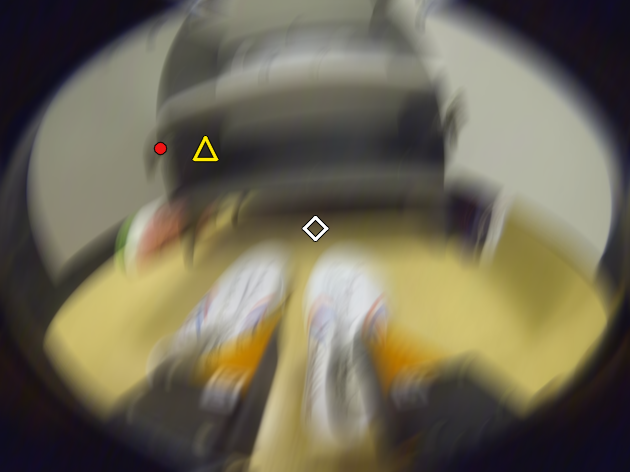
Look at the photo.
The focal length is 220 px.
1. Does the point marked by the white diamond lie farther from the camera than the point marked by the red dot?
yes
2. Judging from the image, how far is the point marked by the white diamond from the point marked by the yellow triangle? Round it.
34 centimeters
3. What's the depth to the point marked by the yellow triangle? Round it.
41 centimeters
